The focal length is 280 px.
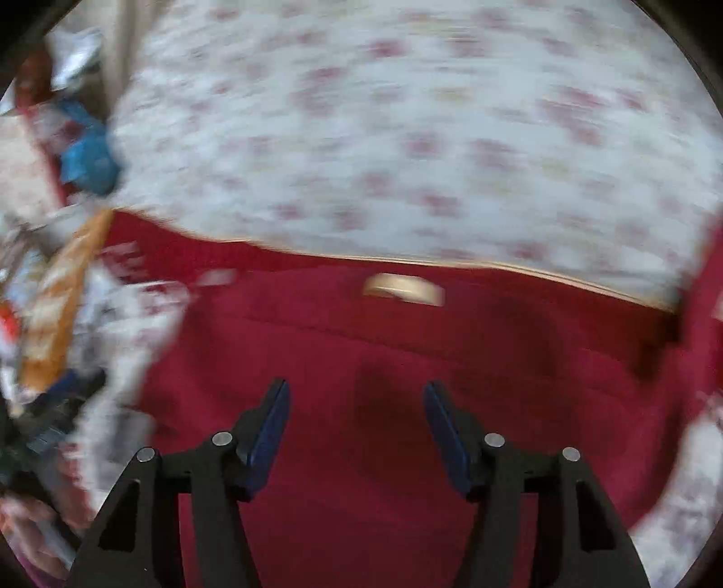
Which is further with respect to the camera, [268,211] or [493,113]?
[268,211]

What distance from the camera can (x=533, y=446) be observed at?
135 millimetres

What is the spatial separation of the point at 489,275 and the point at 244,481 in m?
0.244

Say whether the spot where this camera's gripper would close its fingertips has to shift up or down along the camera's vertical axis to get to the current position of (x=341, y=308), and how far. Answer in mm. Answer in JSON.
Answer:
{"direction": "up", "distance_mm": 39}

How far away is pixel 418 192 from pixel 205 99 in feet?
1.241

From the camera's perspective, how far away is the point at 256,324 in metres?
0.239

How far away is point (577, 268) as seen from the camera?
0.203 m

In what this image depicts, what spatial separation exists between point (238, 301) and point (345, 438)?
0.174 meters

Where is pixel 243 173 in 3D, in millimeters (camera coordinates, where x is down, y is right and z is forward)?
(-182, -149, 311)

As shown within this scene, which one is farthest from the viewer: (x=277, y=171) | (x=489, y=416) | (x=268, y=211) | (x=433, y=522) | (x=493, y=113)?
(x=268, y=211)

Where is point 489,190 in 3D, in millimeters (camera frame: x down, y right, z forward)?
(-108, 118, 210)

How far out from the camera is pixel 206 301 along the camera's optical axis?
0.267m

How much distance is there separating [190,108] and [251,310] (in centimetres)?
39.3

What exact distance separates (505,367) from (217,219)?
41.7 centimetres

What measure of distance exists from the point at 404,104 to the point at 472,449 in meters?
0.268

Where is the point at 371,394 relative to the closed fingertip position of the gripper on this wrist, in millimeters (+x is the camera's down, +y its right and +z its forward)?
(19, 9, 53)

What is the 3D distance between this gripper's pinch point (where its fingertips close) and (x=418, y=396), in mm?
62

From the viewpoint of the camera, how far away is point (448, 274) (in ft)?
0.800

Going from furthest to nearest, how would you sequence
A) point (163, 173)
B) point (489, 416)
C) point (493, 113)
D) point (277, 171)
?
1. point (163, 173)
2. point (277, 171)
3. point (493, 113)
4. point (489, 416)

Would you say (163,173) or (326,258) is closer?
(326,258)

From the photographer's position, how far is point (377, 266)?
27.7 centimetres

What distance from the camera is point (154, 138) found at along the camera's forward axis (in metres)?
0.359

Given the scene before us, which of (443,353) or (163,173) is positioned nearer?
(443,353)

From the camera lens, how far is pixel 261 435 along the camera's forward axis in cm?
7.9

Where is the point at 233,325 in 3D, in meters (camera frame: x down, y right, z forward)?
(0.012, -0.114, 0.240)

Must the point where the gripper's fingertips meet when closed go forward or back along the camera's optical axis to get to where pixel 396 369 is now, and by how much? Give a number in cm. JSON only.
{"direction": "forward", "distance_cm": 6.0}

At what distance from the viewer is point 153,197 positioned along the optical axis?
417 mm
